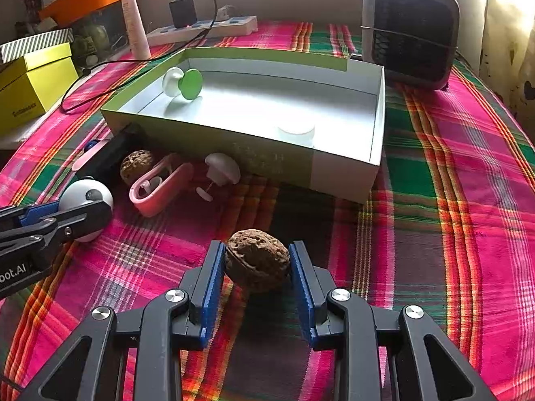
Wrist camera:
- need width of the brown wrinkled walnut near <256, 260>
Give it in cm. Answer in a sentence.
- In reality, the brown wrinkled walnut near <256, 260> is 3.0 centimeters wide.
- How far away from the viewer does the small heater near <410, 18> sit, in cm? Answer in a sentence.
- In camera coordinates, the small heater near <410, 18> has a depth of 18.3 centimeters.
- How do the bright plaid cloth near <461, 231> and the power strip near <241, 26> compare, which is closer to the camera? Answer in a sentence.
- Between the bright plaid cloth near <461, 231> and the power strip near <241, 26>, the one closer to the camera is the bright plaid cloth.
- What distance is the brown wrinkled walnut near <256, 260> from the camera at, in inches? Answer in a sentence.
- The depth of the brown wrinkled walnut near <256, 260> is 4.2 inches.
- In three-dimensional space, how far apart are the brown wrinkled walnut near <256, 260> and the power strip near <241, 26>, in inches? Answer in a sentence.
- Going straight from the brown wrinkled walnut near <256, 260> to the power strip near <241, 26> covers 17.3 inches.
